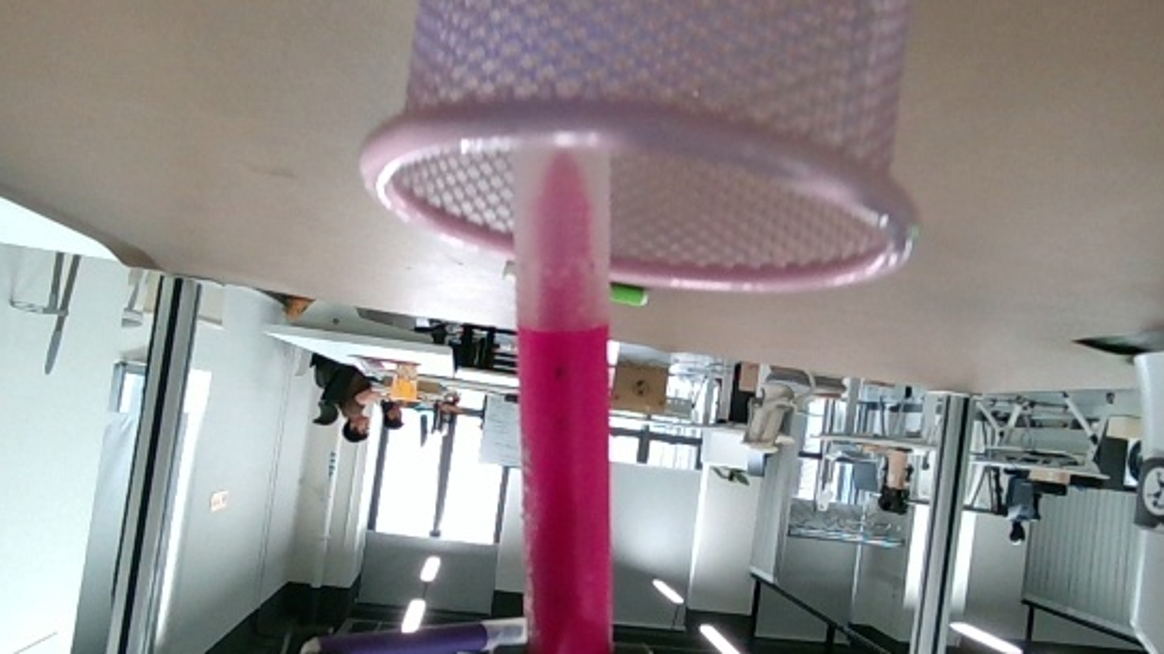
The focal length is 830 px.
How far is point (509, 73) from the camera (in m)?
0.11
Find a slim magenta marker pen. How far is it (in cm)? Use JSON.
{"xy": [564, 522], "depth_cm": 13.7}
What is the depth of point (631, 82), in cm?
10.5
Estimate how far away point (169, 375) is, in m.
1.08
